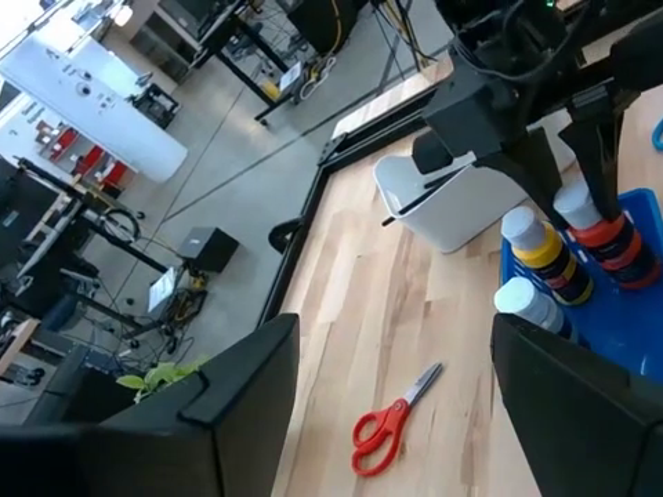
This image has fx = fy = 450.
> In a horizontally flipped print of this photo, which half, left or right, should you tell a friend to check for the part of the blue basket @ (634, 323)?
left
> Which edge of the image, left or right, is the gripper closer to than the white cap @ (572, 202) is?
left
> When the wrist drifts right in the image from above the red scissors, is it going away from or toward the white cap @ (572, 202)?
toward
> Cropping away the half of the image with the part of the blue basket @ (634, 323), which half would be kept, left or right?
left
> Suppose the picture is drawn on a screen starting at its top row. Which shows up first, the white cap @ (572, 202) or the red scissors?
the white cap
